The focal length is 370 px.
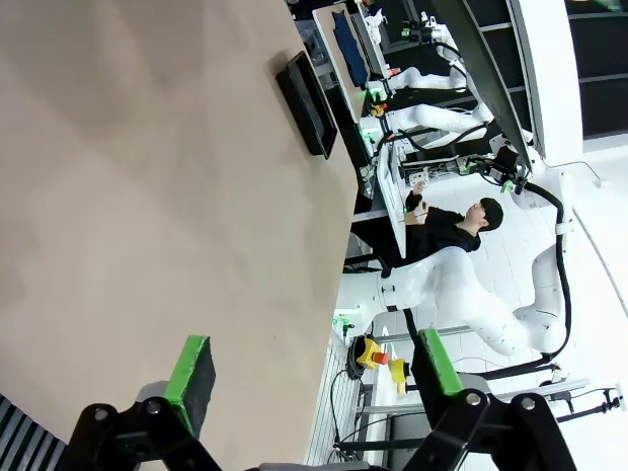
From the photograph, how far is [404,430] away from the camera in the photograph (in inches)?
42.54

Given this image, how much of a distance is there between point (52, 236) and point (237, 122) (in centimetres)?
29.1

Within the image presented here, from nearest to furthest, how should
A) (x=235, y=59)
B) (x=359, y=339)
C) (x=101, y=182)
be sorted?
1. (x=101, y=182)
2. (x=235, y=59)
3. (x=359, y=339)

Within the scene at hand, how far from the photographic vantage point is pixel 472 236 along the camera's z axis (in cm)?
228.7

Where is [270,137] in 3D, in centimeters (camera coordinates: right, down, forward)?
(-6.2, -14.2, 51.6)

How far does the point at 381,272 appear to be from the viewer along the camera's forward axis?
935mm

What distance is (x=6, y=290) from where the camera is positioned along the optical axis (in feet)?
0.502

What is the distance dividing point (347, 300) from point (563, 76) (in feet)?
12.642

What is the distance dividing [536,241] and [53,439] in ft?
12.329

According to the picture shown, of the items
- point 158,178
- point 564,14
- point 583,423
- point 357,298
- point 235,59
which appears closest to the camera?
point 158,178

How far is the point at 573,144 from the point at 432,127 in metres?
2.903

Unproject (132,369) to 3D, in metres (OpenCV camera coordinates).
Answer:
(-0.129, 0.095, 0.228)

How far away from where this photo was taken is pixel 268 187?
481 millimetres

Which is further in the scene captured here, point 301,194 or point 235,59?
point 301,194

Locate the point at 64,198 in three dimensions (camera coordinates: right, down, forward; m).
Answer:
(-0.165, -0.025, 0.203)

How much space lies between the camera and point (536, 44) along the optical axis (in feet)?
9.762

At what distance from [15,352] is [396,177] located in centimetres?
248.2

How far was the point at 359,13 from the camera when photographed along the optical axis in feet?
10.656

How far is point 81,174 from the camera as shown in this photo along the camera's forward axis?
219 millimetres

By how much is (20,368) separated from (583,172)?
4.315m

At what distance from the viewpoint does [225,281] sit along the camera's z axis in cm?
35.5

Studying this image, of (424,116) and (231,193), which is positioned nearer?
(231,193)

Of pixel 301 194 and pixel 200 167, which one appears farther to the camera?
pixel 301 194
